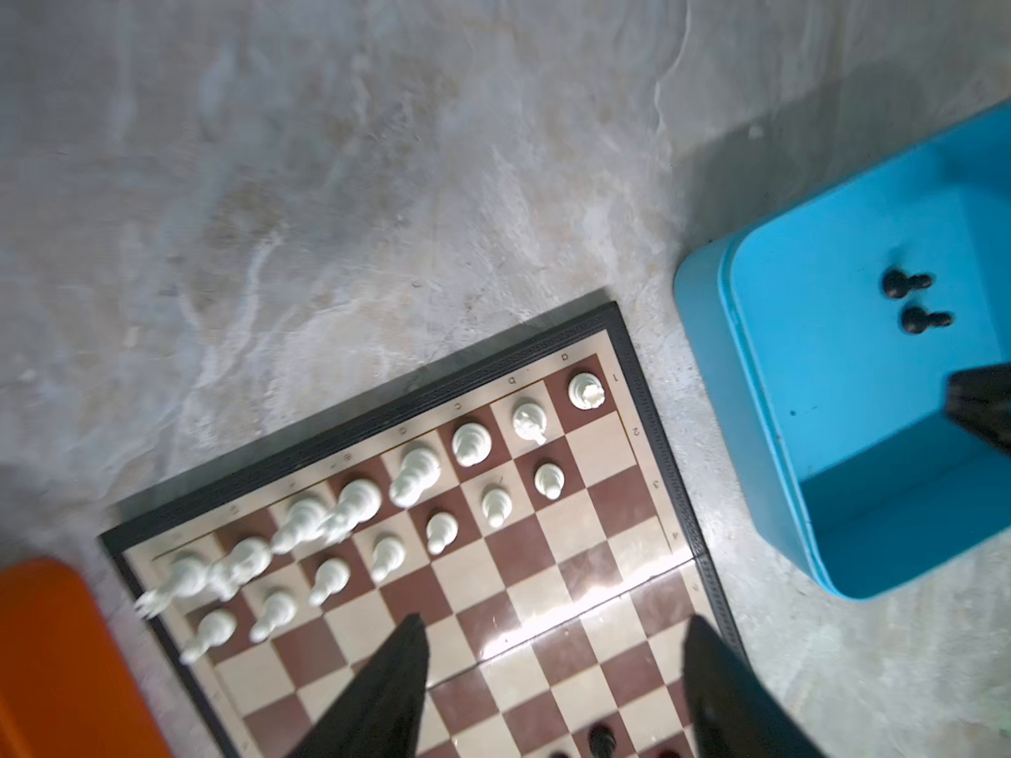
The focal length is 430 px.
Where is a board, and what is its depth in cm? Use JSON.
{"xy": [556, 601], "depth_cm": 24.2}
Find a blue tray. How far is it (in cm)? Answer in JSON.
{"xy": [876, 491], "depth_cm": 26.9}
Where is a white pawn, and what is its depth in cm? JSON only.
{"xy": [333, 575], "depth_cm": 22.1}
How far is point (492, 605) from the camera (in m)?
0.238
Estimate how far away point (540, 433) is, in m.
0.205
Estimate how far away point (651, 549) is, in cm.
24.4
